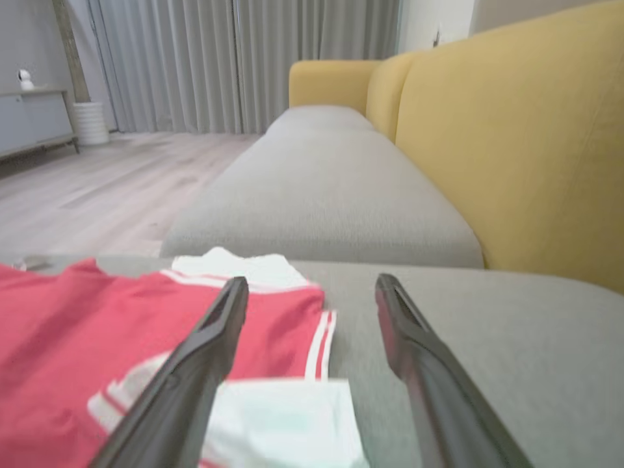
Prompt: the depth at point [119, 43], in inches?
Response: 126.4 in

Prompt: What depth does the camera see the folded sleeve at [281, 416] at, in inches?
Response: 6.5 in

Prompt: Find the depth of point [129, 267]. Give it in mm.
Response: 350 mm

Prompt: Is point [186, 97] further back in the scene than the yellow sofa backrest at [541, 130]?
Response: yes

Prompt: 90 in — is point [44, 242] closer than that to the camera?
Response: yes

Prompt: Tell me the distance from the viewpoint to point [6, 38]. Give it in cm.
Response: 225.3 cm

